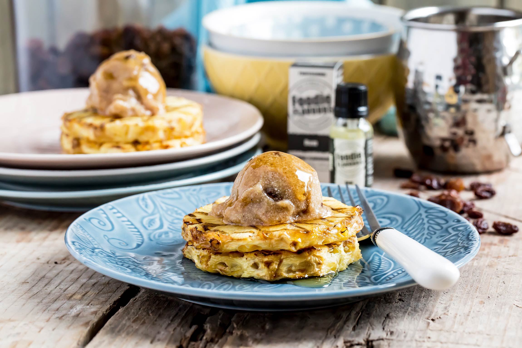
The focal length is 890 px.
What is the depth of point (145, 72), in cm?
63.0
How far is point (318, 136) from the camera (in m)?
0.663
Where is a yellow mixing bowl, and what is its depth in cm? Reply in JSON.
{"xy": [275, 83], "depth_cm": 72.0}
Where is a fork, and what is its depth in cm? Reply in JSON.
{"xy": [406, 250], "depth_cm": 41.3}
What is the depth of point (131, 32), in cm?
80.8
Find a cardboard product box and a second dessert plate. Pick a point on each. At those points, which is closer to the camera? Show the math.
Cardboard product box: pixel (312, 111), depth ≈ 66.1 cm
Second dessert plate: pixel (165, 270), depth ≈ 45.3 cm
Compare the depths: 45.3 < 66.1
Closer: second dessert plate
